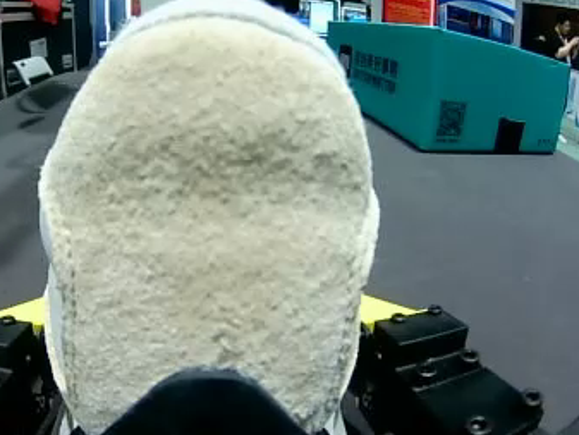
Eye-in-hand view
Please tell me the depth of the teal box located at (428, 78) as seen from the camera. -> Depth: 374 millimetres.
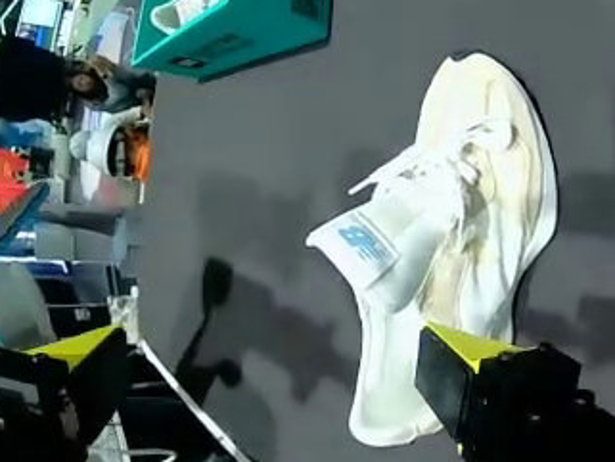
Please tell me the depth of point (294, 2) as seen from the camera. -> Depth: 405 millimetres.
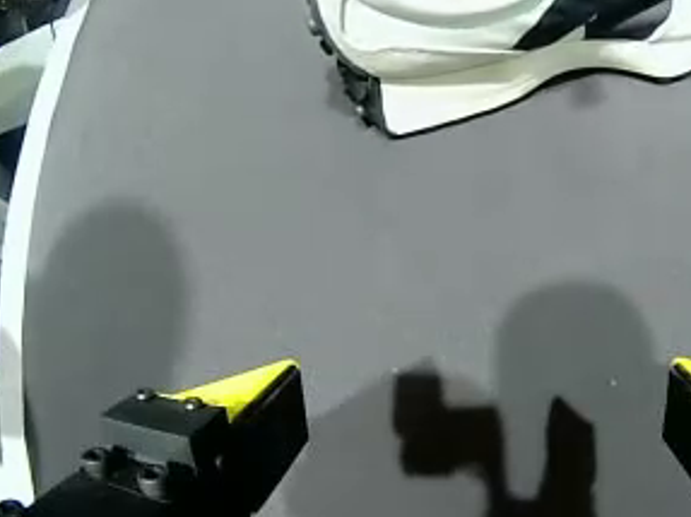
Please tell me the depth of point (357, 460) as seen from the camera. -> Depth: 224 millimetres.
